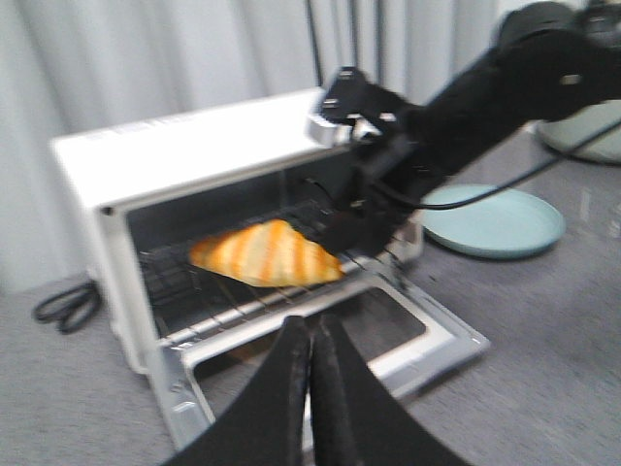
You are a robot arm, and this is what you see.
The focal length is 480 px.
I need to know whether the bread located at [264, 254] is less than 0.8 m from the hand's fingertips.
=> Yes
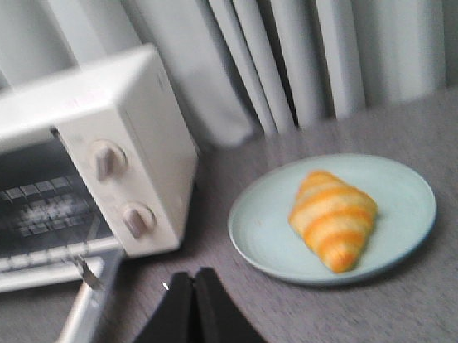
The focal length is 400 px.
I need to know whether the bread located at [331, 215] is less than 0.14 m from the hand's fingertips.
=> No
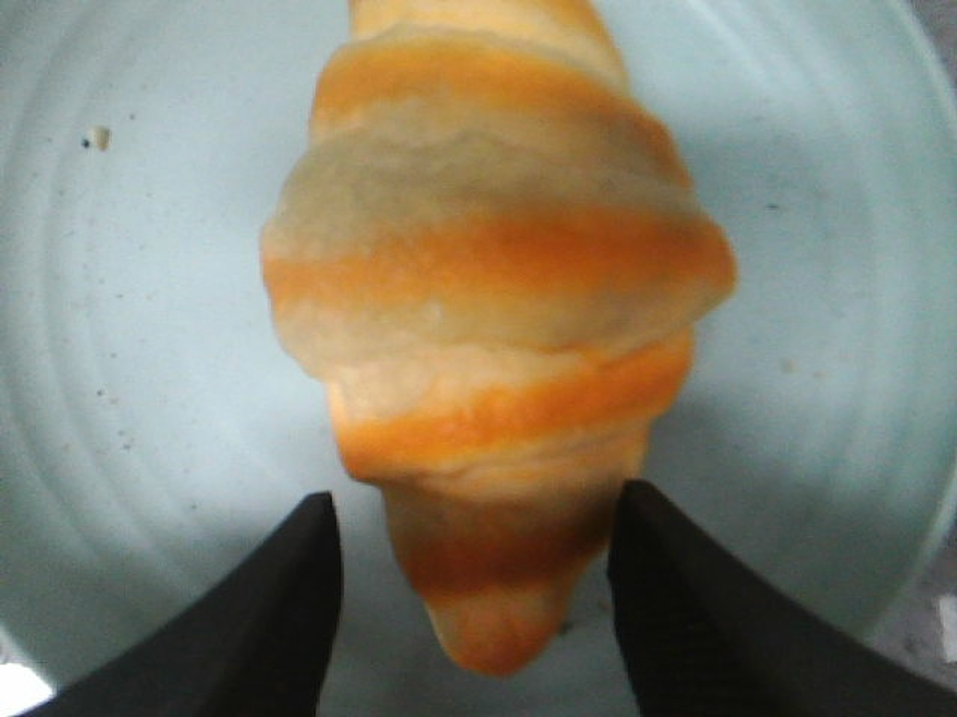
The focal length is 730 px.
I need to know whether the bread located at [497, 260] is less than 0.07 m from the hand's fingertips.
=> Yes
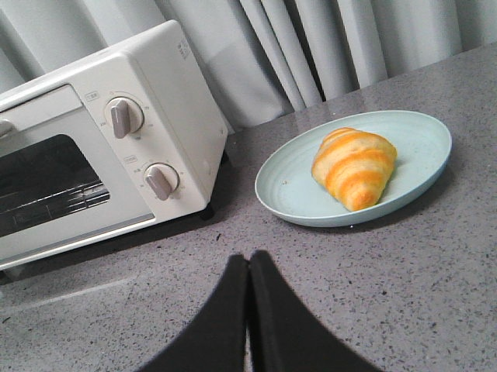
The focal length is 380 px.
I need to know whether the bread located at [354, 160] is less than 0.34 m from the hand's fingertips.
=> Yes
